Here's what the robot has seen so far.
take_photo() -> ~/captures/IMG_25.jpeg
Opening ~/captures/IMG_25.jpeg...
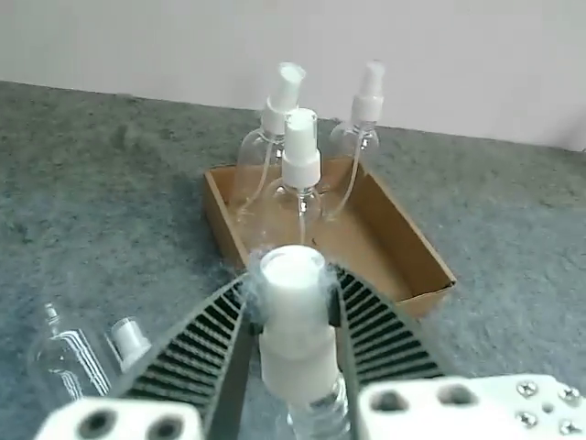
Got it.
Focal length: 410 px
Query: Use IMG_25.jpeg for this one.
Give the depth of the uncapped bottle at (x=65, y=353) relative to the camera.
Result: Approx. 28.8 centimeters.
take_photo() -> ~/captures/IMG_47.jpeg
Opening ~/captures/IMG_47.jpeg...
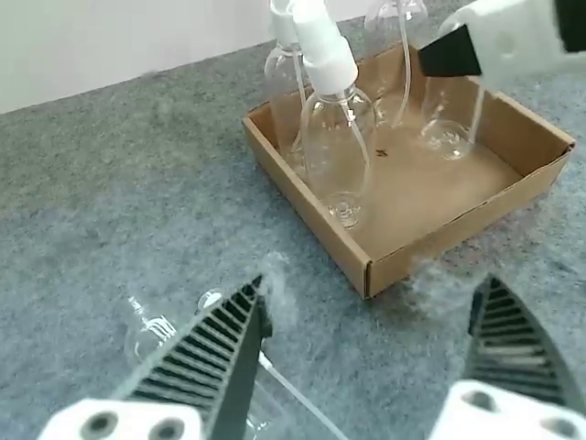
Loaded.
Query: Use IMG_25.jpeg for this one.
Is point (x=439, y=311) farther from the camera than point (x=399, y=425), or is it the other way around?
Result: Point (x=439, y=311).
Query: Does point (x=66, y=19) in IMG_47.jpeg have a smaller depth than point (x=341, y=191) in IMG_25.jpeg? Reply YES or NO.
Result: YES.
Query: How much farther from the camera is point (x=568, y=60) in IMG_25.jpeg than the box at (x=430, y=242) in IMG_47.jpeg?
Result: 31.9 centimeters.
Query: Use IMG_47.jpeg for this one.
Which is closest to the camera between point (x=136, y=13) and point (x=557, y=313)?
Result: Point (x=557, y=313).
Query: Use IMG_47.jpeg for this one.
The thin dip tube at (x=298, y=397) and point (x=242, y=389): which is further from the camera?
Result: The thin dip tube at (x=298, y=397).
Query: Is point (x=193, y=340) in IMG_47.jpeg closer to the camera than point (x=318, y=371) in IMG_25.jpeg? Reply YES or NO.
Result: YES.
